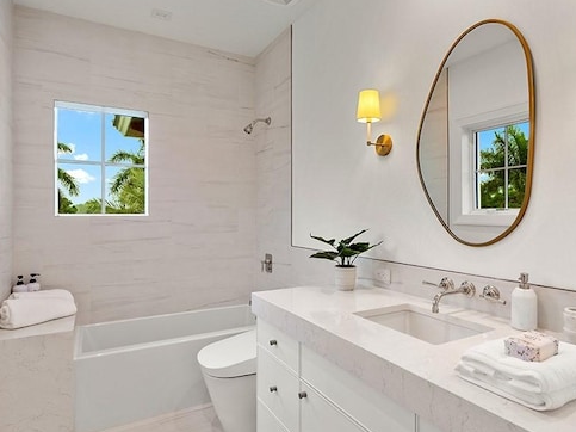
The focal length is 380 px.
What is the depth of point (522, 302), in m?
1.275
